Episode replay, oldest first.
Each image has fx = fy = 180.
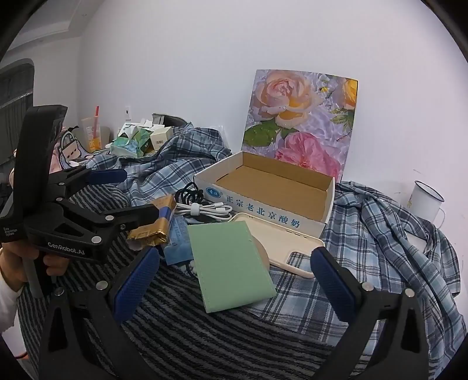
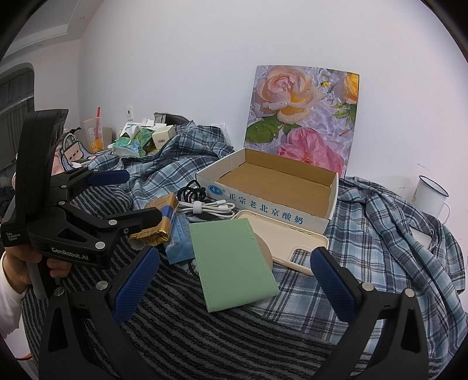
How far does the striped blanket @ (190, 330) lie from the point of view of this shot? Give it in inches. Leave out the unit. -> 4.6
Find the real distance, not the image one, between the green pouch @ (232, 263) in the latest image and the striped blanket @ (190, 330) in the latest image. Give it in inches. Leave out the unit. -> 3.0
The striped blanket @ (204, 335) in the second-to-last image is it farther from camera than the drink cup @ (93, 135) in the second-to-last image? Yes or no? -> no
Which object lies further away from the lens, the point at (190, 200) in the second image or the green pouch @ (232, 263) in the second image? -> point at (190, 200) in the second image
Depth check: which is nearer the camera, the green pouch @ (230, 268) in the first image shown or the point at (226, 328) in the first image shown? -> point at (226, 328) in the first image shown
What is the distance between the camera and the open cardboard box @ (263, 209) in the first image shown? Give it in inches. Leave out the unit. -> 10.4
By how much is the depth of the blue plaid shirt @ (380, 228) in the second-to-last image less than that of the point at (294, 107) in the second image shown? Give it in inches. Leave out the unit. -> 6.4
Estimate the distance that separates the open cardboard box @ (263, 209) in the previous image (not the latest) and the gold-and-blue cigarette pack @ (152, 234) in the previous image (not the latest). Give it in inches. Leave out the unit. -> 6.3
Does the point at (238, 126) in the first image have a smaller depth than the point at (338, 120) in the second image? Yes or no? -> no
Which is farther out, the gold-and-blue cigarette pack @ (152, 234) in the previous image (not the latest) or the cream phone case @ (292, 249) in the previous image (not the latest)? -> cream phone case
